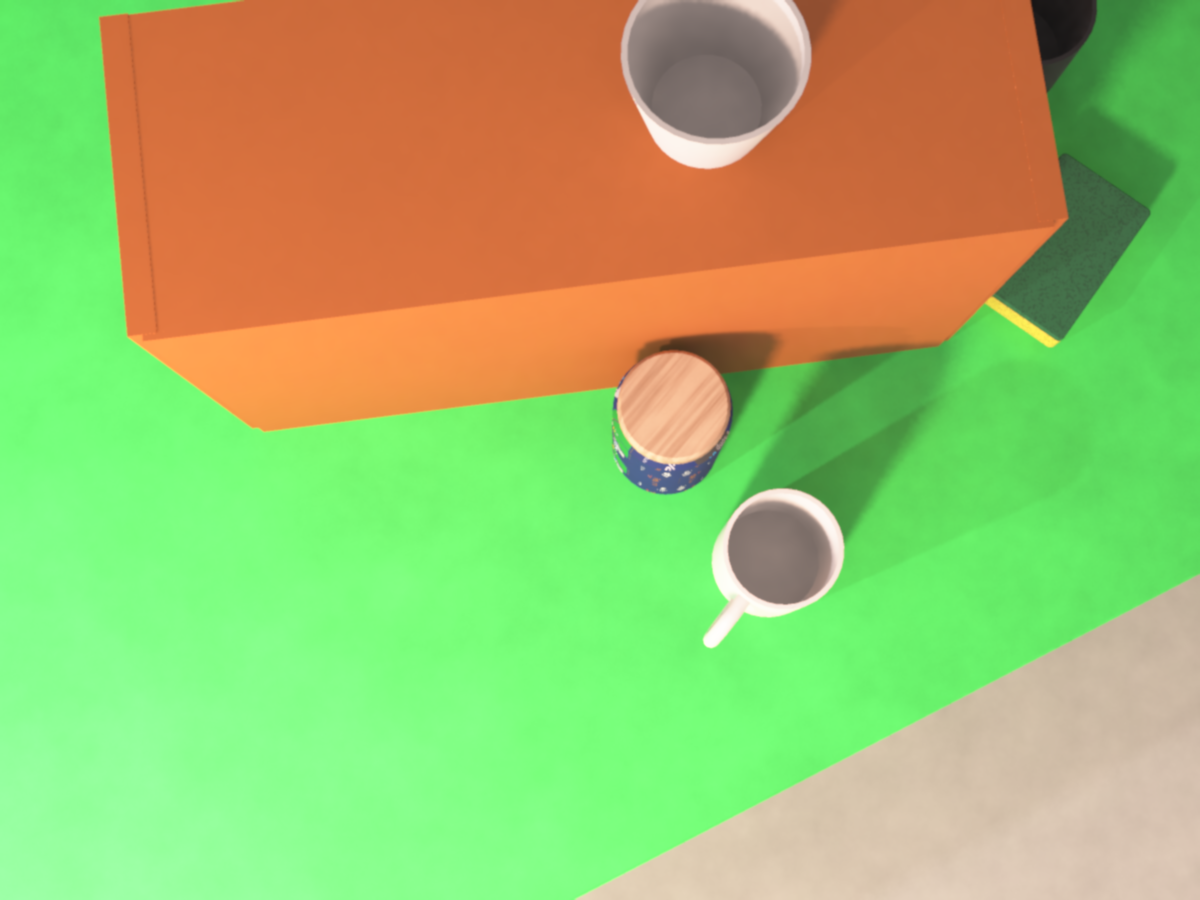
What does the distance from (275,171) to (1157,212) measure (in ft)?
2.113

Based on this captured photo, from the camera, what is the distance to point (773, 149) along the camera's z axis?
2.804 feet

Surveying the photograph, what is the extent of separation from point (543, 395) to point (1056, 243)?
371 mm

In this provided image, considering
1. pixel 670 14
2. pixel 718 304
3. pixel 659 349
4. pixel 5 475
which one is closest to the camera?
pixel 670 14

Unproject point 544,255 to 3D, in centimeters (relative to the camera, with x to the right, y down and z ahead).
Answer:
(-2.9, -10.1, 84.7)

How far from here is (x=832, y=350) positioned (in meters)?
1.109

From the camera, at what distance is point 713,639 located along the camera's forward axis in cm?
104.1

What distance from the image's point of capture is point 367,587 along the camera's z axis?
1122 mm

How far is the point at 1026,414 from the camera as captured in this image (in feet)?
3.734

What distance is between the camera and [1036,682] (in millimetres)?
1751

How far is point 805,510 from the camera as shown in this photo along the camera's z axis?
3.504 feet

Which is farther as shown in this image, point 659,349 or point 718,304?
point 659,349

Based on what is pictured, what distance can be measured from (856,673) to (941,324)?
0.801 feet

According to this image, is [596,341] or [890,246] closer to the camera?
[890,246]

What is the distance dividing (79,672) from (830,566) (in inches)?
20.26

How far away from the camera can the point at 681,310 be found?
0.930 meters

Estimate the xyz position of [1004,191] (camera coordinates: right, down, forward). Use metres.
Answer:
(0.211, -0.135, 0.851)
